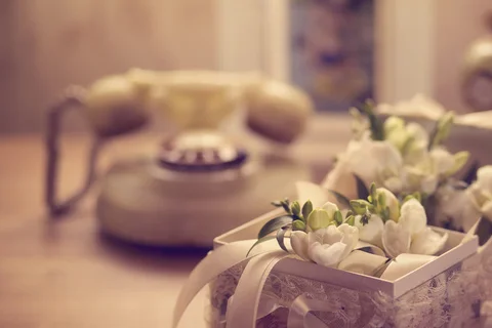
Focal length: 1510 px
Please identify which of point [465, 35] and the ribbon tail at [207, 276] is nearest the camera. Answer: the ribbon tail at [207, 276]
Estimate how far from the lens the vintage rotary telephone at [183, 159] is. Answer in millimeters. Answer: 1257 millimeters
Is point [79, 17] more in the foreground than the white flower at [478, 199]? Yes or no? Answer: no
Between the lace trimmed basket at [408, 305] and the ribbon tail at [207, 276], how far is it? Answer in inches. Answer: 5.2 inches
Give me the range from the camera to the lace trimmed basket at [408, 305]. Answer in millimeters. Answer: 916 millimeters
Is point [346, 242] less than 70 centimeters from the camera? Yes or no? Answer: no
